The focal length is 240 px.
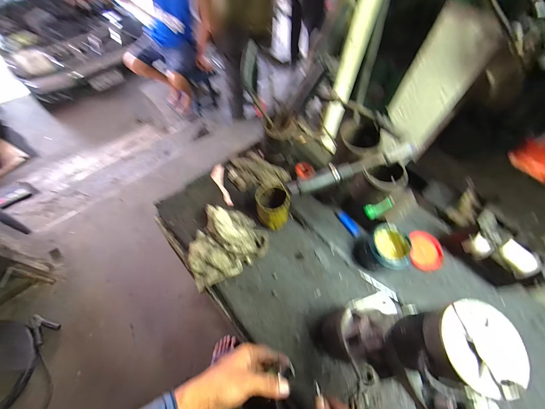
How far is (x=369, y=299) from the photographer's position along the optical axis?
0.44 m

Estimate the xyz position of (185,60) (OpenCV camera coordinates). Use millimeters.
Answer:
(-749, -1234, 2102)

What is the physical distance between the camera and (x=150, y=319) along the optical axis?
1.32 m

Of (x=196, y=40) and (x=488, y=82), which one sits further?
(x=196, y=40)

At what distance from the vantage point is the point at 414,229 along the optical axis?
2.138 ft

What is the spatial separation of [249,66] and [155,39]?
83.3cm

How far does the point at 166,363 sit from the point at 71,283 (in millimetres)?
754

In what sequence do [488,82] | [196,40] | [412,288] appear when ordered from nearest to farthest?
1. [412,288]
2. [488,82]
3. [196,40]

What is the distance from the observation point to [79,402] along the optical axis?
1123 millimetres

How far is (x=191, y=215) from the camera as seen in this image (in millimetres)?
685

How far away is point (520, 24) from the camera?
431mm

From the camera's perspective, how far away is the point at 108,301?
1.30m

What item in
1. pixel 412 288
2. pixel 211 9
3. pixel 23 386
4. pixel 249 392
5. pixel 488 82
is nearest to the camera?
pixel 249 392

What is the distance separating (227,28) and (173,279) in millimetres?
1581

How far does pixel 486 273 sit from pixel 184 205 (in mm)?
818

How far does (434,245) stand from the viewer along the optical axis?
2.101ft

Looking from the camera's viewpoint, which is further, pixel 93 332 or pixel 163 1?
pixel 163 1

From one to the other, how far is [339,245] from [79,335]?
55.35 inches

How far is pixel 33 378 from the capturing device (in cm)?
114.8

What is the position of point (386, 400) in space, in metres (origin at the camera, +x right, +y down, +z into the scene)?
(0.228, 0.390, 0.487)

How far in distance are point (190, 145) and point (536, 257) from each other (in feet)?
6.89

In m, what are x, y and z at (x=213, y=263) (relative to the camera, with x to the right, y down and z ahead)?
(-0.142, 0.143, 0.592)

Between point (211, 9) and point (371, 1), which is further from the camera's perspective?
point (211, 9)
